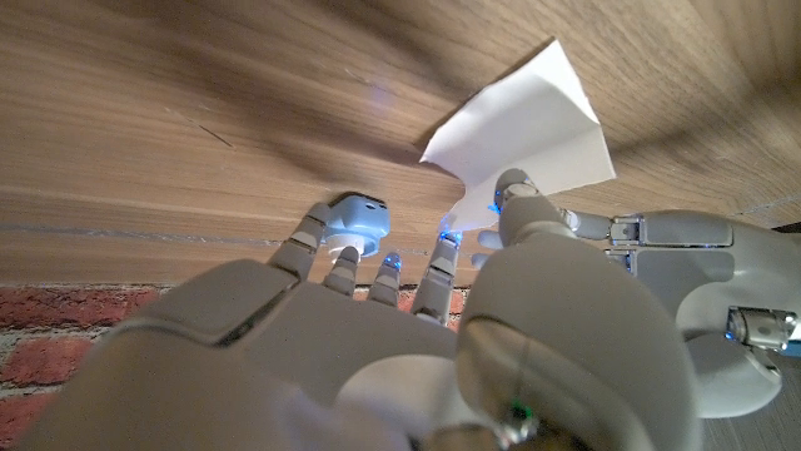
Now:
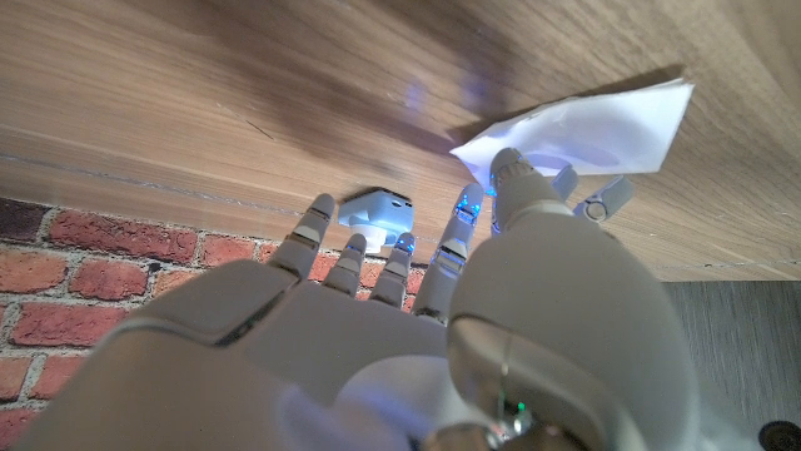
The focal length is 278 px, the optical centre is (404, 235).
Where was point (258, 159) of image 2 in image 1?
[218, 177]
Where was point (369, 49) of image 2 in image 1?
[322, 15]
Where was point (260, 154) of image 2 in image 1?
[220, 170]
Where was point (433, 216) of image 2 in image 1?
[410, 219]
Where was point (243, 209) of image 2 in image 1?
[208, 248]
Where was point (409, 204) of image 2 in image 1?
[384, 207]
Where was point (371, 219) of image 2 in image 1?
[346, 226]
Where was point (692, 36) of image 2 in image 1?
out of view
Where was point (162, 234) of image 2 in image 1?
[117, 298]
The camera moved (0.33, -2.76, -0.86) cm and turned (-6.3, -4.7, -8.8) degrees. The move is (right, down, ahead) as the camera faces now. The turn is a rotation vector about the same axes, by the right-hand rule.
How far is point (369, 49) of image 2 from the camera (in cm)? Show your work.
Same point in image 1: (322, 15)
Lens distortion: small, but non-square pixels can throw off triangulation
Estimated depth: about 11.3 cm
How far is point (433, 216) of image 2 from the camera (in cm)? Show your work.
Same point in image 1: (410, 219)
Lens distortion: small
With the camera's turn undone = (410, 219) rotated by (6.3, 4.7, 8.8) degrees = (438, 191)
Parallax in y = 191 - 216 = -25 px
Pixels from centre = 191 - 235 = -44 px
Depth = (focal length * move down - pixels from centre * move ahead) / parallax = (278 * (-2.76) - (-44) * (-0.86)) / (-25) = (-767.28 - 37.84) / (-25) = -805.12 / (-25) = 32.2 cm
